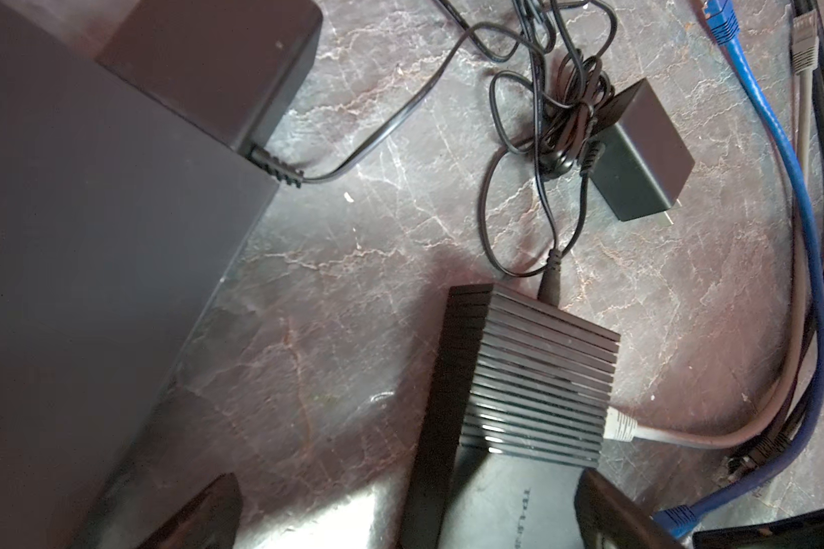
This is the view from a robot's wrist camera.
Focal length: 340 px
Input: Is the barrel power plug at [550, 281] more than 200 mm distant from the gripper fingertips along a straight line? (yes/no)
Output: no
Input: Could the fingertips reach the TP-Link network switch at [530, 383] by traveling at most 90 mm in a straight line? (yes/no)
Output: yes
